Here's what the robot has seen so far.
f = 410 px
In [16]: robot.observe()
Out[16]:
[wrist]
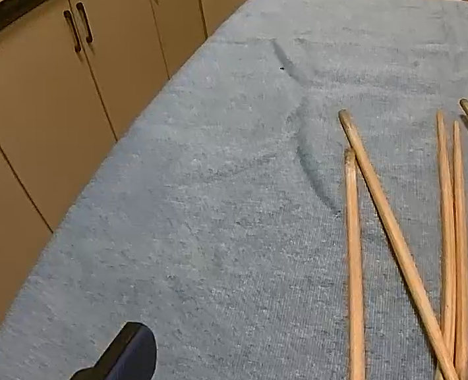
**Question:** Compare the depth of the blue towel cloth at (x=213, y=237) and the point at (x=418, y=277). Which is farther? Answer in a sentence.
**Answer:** The blue towel cloth at (x=213, y=237) is further away.

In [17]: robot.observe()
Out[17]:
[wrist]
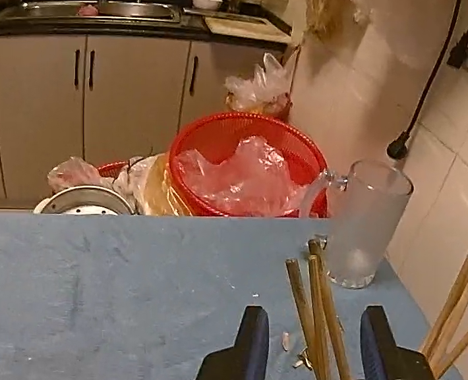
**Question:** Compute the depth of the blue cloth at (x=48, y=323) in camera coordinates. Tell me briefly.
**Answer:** Depth: 14.9 in.

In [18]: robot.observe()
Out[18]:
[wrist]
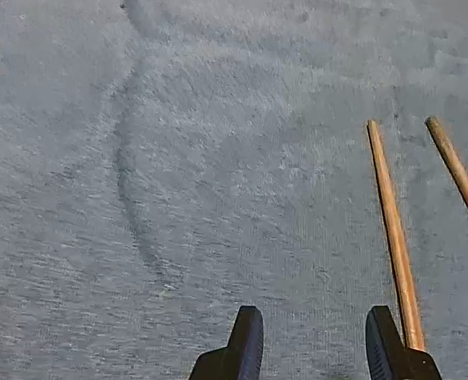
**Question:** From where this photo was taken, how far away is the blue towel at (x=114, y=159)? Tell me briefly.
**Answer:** Around 7.5 in.

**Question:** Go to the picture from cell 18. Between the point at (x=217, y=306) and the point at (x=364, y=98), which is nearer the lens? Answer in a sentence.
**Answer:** The nearer one is the point at (x=217, y=306).

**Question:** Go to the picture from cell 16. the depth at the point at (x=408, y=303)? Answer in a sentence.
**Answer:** It's about 7.2 in away.

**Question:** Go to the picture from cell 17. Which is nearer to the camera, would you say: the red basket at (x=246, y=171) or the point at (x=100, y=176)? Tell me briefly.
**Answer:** Closer: the red basket at (x=246, y=171)

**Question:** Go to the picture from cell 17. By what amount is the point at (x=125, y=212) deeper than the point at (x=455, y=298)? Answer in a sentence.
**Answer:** The point at (x=125, y=212) is farther by 25.3 in.

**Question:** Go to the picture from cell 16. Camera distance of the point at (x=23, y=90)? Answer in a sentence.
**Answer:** It's roughly 35.2 in from the lens.

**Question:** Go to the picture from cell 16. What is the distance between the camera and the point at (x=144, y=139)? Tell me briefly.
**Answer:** Estimated at 12.8 in.

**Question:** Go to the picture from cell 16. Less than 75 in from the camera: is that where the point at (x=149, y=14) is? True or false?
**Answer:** true

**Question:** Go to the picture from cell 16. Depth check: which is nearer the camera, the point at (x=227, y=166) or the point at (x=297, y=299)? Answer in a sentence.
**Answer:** That would be the point at (x=297, y=299).

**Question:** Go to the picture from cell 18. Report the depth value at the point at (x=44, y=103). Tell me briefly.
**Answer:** 7.9 in.

